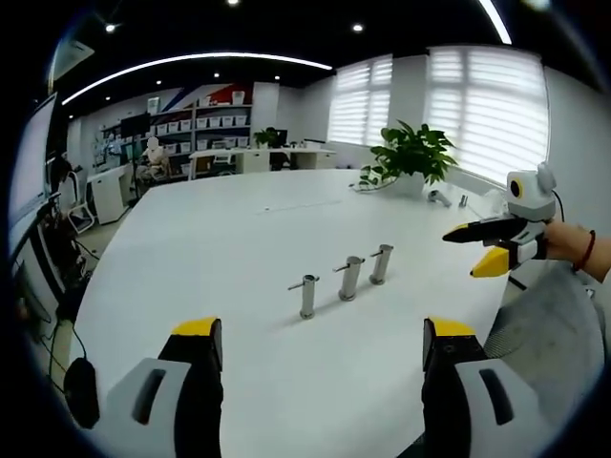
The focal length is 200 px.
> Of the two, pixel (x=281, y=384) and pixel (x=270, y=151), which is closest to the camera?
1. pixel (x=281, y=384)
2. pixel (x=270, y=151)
1
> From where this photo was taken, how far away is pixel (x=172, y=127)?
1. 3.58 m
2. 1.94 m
1
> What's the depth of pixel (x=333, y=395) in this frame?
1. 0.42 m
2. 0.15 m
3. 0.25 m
2
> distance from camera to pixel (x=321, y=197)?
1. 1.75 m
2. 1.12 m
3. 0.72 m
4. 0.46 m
3
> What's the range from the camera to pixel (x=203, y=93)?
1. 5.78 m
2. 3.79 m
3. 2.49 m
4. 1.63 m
2
